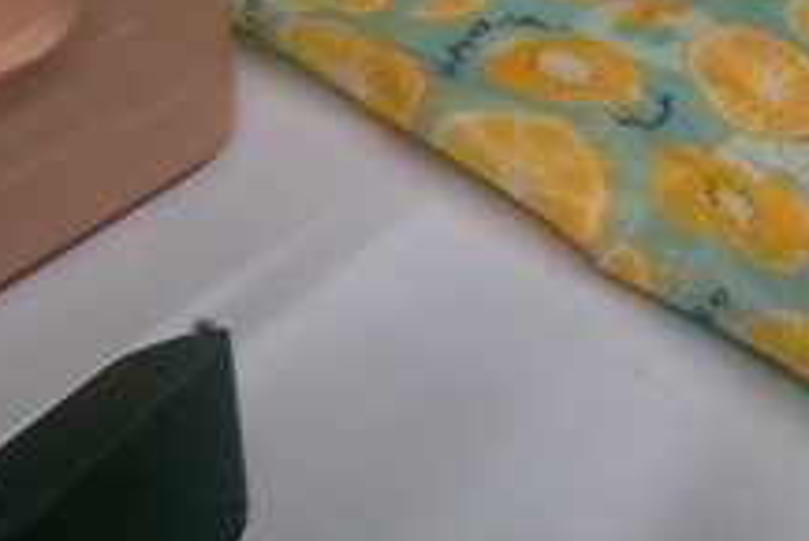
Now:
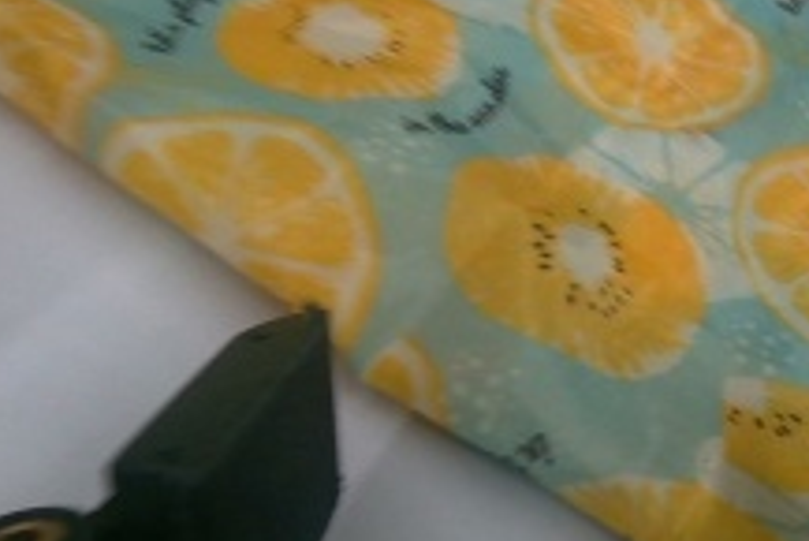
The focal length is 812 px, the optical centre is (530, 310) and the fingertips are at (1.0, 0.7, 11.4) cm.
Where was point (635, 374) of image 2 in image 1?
[773, 269]
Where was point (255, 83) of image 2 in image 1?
[518, 93]
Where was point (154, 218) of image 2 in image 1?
[460, 169]
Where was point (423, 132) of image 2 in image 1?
[627, 125]
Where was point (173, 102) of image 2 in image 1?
[473, 101]
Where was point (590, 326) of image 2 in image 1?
[744, 240]
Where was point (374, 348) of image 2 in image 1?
[609, 247]
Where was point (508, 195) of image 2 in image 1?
[685, 164]
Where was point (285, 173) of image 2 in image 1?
[550, 142]
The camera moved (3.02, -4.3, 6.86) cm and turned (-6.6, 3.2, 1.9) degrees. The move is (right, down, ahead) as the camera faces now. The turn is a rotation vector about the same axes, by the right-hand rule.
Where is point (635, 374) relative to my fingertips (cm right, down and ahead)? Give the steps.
Same point in image 1: (773, 269)
Lens distortion: small
Without the rotation = (773, 269) rotated by (6.6, -3.2, -1.9) degrees = (724, 168)
Shift in y = 168 - 374 = -206 px
Pixels from centre = 168 - 310 = -142 px
Depth = (focal length * move down - pixels from centre * move ahead) / shift = (812 * (-4.3) - (-142) * 6.86) / (-206) = (-3491.6 - (-974.12)) / (-206) = -2517.48 / (-206) = 12.2 cm
Right of the camera = (x - centre x) * depth / focal length = (635 - 530) * 12.2 / 812 = 1.6 cm
Down from the camera = (y - centre y) * depth / focal length = (374 - 310) * 12.2 / 812 = 1.0 cm
Offset = (right, down, depth) - fingertips = (1.6, 1.0, 12.2) - (1.0, 0.7, 11.4) = (0.6, 0.3, 0.8) cm
Would closing now pinch that exact spot? maybe
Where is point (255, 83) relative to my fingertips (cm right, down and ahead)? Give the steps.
Same point in image 1: (518, 93)
Lens distortion: small
Without the rotation = (518, 93) rotated by (6.6, -3.2, -1.9) degrees = (462, -10)
Shift in x = 462 - 255 = 207 px
Pixels from centre = 462 - 530 = -68 px
Depth = (focal length * move right - pixels from centre * move ahead) / shift = (812 * 3.02 - (-68) * 6.86) / 207 = (2452.24 - (-466.48)) / 207 = 2918.72 / 207 = 14.1 cm
Right of the camera = (x - centre x) * depth / focal length = (255 - 530) * 14.1 / 812 = -4.8 cm
Down from the camera = (y - centre y) * depth / focal length = (83 - 310) * 14.1 / 812 = -3.9 cm
Offset = (right, down, depth) - fingertips = (-4.8, -3.9, 14.1) - (1.0, 0.7, 11.4) = (-5.8, -4.6, 2.7) cm
Would closing now pinch that exact spot? no
